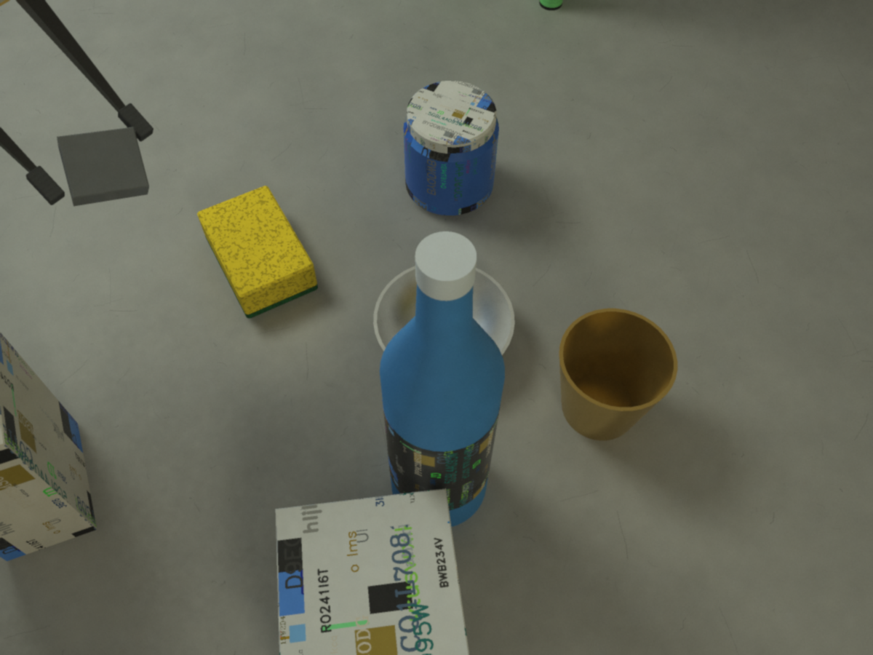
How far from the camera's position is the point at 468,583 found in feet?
2.019

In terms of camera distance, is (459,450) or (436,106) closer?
(459,450)

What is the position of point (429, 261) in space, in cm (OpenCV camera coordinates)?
(-0.3, -3.2, 39.9)

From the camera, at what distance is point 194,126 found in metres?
0.859

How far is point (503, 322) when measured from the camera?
0.709 meters

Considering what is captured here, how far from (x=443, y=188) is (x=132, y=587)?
42.3cm

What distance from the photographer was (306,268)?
72.1cm

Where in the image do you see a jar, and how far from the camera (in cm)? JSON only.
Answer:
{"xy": [450, 147], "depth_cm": 71.9}

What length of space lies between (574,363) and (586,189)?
8.71 inches

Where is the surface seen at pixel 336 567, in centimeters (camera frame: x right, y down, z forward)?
(-6.3, 15.2, 52.2)

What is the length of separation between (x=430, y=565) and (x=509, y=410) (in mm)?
197

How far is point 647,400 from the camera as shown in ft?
2.150

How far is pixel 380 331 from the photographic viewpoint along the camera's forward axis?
698 millimetres

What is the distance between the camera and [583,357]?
682 mm

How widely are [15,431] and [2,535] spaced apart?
0.364ft

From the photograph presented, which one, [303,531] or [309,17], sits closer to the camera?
[303,531]

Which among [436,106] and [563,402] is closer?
[563,402]

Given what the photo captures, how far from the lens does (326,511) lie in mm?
542

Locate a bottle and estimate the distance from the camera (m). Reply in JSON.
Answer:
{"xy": [442, 383], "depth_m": 0.460}
